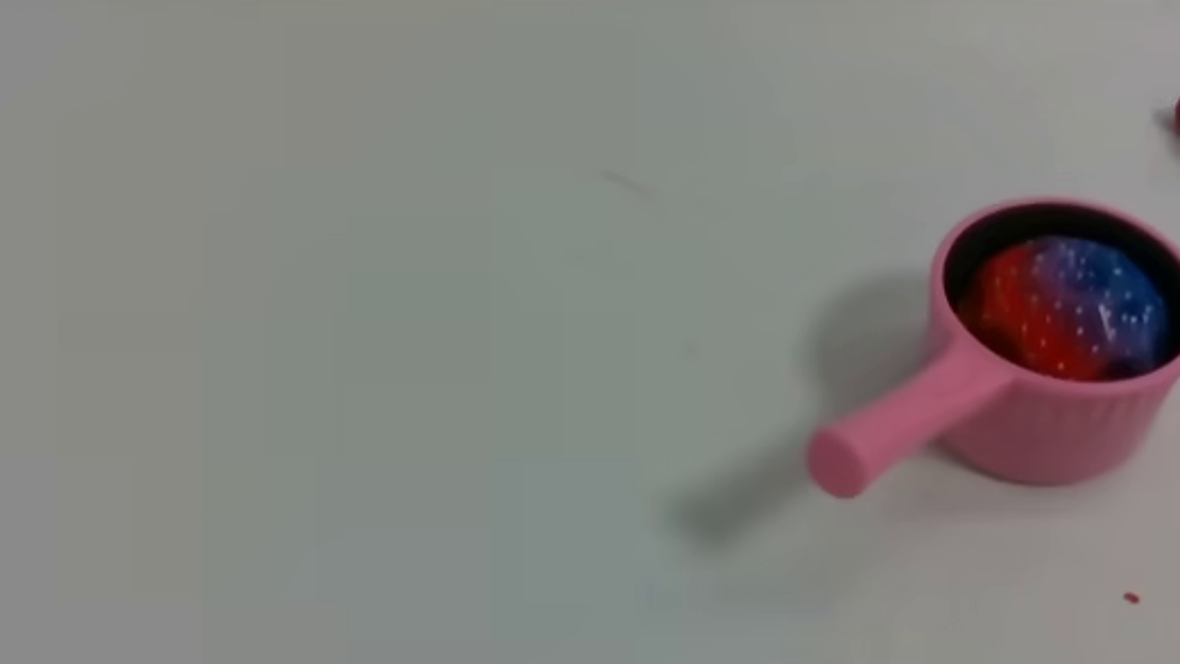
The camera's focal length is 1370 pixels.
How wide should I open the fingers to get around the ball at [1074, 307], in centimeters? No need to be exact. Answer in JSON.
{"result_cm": 6}
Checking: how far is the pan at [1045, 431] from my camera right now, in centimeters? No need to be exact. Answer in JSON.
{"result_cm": 44}
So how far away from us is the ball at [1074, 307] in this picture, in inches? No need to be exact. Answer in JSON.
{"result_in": 17}
